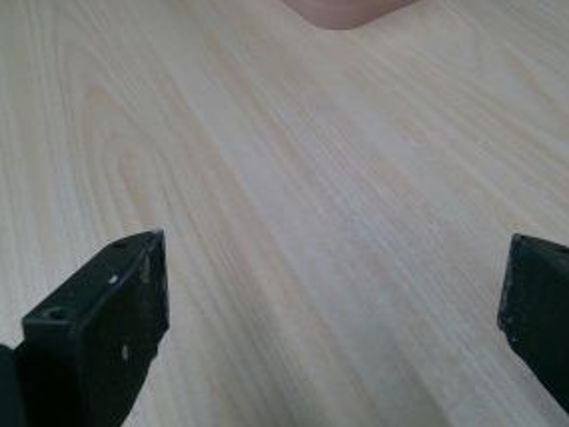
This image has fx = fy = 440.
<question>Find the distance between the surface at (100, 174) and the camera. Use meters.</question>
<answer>0.176 m</answer>
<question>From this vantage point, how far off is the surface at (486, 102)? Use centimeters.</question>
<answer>18.9 cm</answer>
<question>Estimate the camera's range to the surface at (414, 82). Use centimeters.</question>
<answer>19.8 cm</answer>
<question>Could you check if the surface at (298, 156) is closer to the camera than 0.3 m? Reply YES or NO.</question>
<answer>YES</answer>
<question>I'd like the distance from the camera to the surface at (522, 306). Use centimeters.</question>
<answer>8.6 cm</answer>
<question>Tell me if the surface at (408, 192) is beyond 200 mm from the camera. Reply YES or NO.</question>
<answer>NO</answer>
